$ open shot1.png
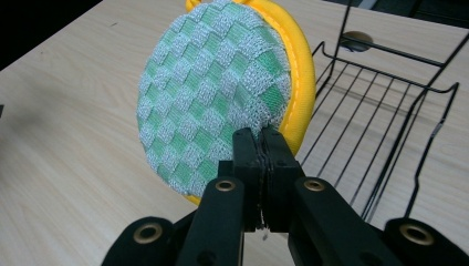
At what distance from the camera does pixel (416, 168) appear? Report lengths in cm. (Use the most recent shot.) 24.9cm
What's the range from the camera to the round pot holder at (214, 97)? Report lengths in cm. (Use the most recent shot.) 12.3cm
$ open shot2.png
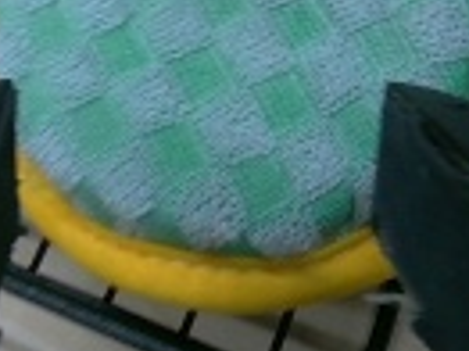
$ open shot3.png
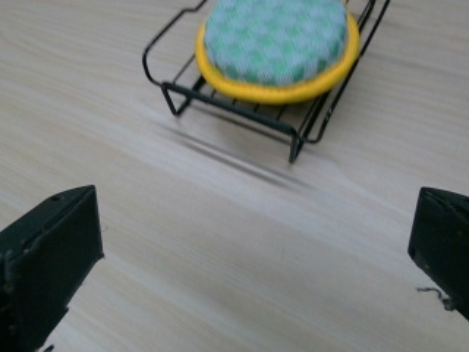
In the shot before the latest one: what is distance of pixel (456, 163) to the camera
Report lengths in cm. 8.5cm
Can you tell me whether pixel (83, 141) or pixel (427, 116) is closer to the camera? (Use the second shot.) pixel (427, 116)
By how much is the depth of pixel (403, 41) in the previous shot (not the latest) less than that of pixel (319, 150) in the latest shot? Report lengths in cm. 10.8cm
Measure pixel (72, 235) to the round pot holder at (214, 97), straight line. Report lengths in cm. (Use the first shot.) 26.2cm
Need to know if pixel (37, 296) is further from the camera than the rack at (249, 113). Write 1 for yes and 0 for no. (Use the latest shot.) 0
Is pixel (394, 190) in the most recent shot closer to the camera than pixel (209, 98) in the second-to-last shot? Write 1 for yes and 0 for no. 0
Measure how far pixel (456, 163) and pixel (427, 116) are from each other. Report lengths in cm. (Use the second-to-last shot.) 0.9cm
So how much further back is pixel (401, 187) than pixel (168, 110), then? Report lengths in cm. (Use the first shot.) 8.9cm
